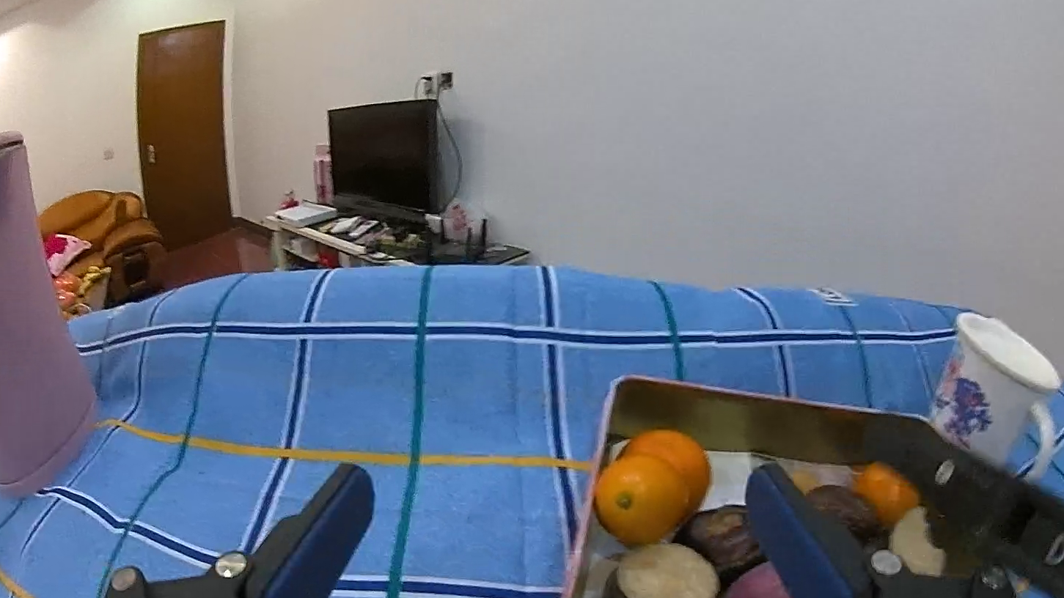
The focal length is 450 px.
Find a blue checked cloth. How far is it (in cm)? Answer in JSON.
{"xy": [304, 377], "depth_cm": 24.1}
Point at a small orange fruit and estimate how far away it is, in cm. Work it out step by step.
Pixel: (642, 499)
Opposite edges: (603, 525), (676, 471)
Span in pixels = √((676 - 603)² + (525 - 471)²) = 91 px
Actual span ≈ 3.2 cm
Depth = focal length × actual span / span in pixels = 450 × 3.2 / 91 = 15.8 cm
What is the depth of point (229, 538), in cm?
15.9
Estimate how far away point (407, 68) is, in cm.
158.5
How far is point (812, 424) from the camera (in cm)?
21.8
